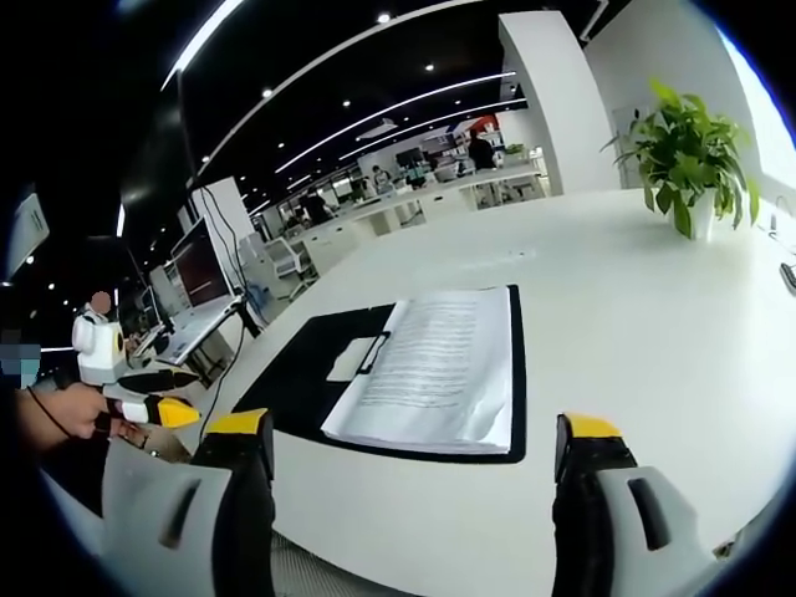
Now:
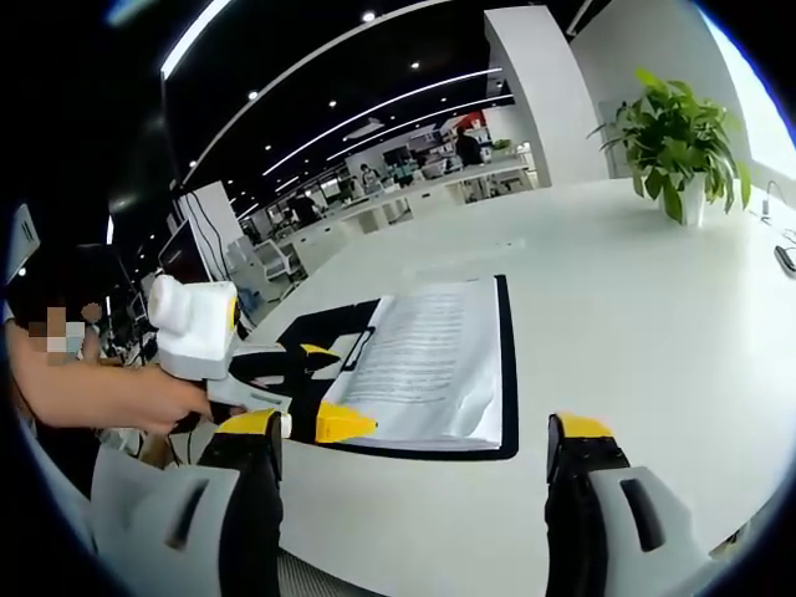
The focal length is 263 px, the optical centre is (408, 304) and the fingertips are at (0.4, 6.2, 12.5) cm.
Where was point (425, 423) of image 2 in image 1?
[439, 427]
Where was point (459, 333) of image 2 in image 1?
[472, 341]
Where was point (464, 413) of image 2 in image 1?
[476, 419]
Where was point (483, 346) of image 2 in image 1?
[495, 354]
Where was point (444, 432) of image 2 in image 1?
[457, 436]
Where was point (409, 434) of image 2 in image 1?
[423, 437]
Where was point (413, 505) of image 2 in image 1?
[425, 503]
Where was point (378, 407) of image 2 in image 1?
[394, 410]
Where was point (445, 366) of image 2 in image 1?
[459, 373]
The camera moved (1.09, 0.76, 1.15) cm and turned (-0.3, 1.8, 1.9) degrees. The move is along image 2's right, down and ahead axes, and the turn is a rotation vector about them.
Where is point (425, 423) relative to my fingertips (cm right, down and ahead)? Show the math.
Match in image 1: (439, 427)
Lens distortion: too large to triangulate
Depth by eye ≈ 22.4 cm
Right of the camera ≈ 1.6 cm
Down from the camera ≈ 11.0 cm
From the fingertips = (right, down, depth) - fingertips = (1.6, 11.0, 22.4) - (0.4, 6.2, 12.5) = (1.2, 4.8, 9.9) cm
Would the fingertips close on that exact spot? no
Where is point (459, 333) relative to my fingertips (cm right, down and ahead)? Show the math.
Match in image 1: (472, 341)
Lens distortion: small
With the camera's turn undone = (472, 341) rotated by (0.3, -1.8, -1.9) degrees = (464, 337)
Parallax in x = 464 - 459 = 5 px, too small to triangulate
Depth by eye ≈ 32.9 cm
Right of the camera ≈ 6.5 cm
Down from the camera ≈ 3.8 cm
From the fingertips = (right, down, depth) - fingertips = (6.5, 3.8, 32.9) - (0.4, 6.2, 12.5) = (6.1, -2.4, 20.4) cm
Would the fingertips close on that exact spot? no
